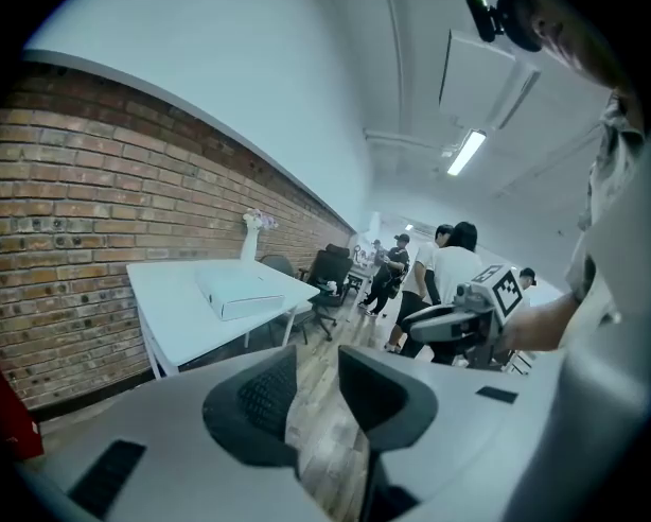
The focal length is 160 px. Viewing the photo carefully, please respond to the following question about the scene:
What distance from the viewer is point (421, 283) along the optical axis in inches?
48.77

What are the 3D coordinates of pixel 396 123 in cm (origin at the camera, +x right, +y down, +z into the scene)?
(103.6, -200.9, 183.9)

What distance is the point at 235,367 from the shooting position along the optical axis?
0.067 m

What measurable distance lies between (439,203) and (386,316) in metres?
2.844

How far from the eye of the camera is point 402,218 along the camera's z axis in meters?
3.589

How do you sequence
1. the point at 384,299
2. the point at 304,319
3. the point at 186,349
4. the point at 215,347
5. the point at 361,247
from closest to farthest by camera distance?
the point at 186,349, the point at 215,347, the point at 304,319, the point at 384,299, the point at 361,247

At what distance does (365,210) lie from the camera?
3.725 meters

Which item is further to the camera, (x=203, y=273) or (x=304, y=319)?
(x=304, y=319)

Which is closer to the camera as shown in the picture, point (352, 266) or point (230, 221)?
point (230, 221)

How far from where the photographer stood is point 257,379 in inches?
2.61

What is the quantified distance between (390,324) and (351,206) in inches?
87.08

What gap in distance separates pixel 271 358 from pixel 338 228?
2.900 meters

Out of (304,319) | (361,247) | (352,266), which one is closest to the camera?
(304,319)

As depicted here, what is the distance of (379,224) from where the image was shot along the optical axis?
13.907 ft

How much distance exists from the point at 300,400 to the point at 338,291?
137.3cm

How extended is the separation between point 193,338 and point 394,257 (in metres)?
2.777

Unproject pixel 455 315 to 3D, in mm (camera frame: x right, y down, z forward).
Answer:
(196, 81, 197)

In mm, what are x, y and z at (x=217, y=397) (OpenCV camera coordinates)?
(-43, 54, 44)

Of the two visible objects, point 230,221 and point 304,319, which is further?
point 304,319

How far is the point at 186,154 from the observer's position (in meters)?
0.523

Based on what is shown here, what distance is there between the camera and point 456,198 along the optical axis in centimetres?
302.8

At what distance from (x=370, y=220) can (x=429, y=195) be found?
1549mm

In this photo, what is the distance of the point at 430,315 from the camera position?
254 millimetres
